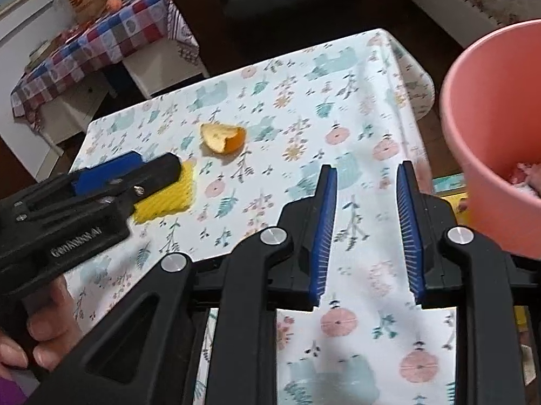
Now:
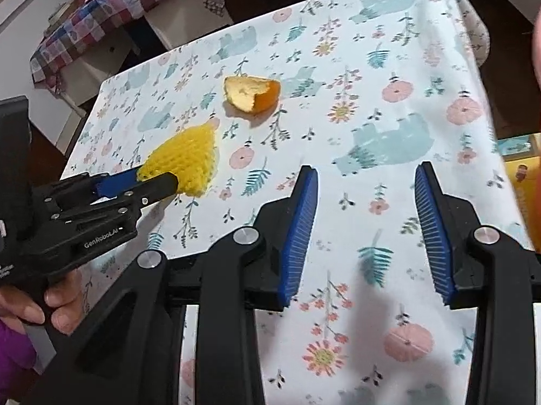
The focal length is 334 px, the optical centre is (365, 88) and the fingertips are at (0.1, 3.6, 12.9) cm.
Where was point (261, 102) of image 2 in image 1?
[231, 145]
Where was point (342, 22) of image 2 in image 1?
[297, 79]
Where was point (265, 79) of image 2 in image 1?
[234, 126]
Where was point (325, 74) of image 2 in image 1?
[282, 122]
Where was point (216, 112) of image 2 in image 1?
[194, 152]
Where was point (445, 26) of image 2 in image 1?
[379, 82]
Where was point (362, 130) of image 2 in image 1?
[308, 166]
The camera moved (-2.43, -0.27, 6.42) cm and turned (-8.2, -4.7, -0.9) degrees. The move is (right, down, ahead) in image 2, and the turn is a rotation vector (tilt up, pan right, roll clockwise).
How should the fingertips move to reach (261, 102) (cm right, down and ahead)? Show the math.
Same point in image 1: (231, 145)
Lens distortion: small
With the camera's turn undone = (231, 145) rotated by (8.2, 4.7, 0.9) degrees = (263, 94)
Shift in y = 94 - 102 = -8 px, too small to triangulate
Depth by eye ~ 26.0 cm
Right of the camera ~ -8.4 cm
Down from the camera ~ 1.2 cm
Offset = (right, down, depth) - fingertips = (-8.4, 1.2, 26.0) - (0.1, 3.6, 12.9) = (-8.5, -2.4, 13.1) cm
If I closed now, would that point be between the fingertips? no
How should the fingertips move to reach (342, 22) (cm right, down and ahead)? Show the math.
Same point in image 1: (297, 79)
Lens distortion: small
With the camera's turn undone = (297, 79) rotated by (8.2, 4.7, 0.9) degrees = (325, 30)
Shift in x = 325 - 342 = -17 px
Pixels from centre = 325 - 365 = -40 px
Depth = (focal length * move right - pixels from centre * move ahead) / shift = (334 * (-2.43) - (-40) * 6.42) / (-17) = (-811.62 - (-256.8)) / (-17) = -554.82 / (-17) = 32.6 cm
Right of the camera = (x - centre x) * depth / focal length = (342 - 365) * 32.6 / 334 = -2.2 cm
Down from the camera = (y - centre y) * depth / focal length = (22 - 88) * 32.6 / 334 = -6.4 cm
Offset = (right, down, depth) - fingertips = (-2.2, -6.4, 32.6) - (0.1, 3.6, 12.9) = (-2.3, -10.0, 19.7) cm
If I closed now, would that point be between the fingertips? no
